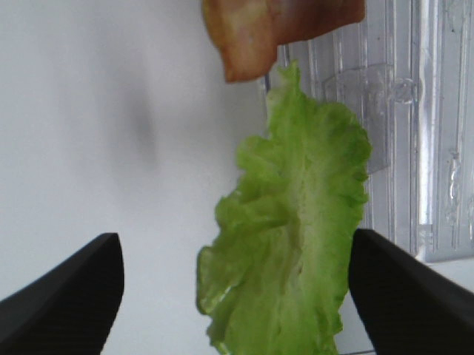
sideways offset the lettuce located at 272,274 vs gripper 1.2 centimeters to the right.
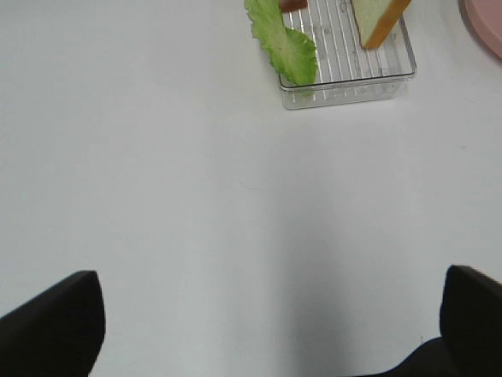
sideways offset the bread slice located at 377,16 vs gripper 10.8 centimeters to the right.
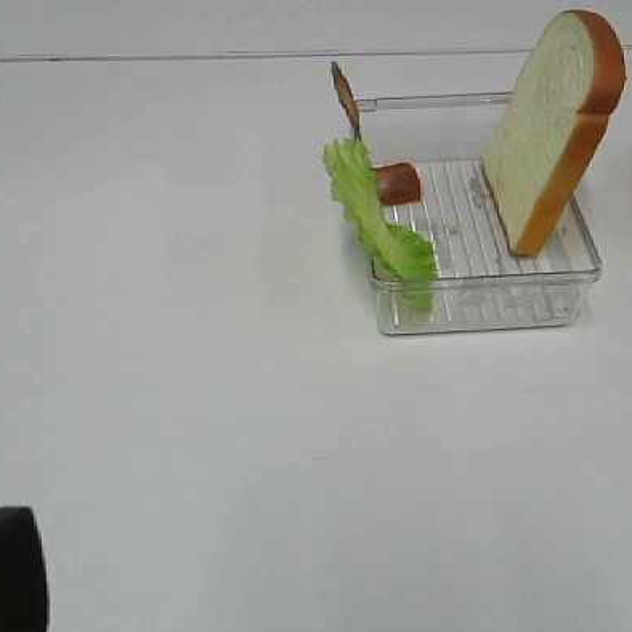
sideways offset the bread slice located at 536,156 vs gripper 11.3 centimeters to the right.
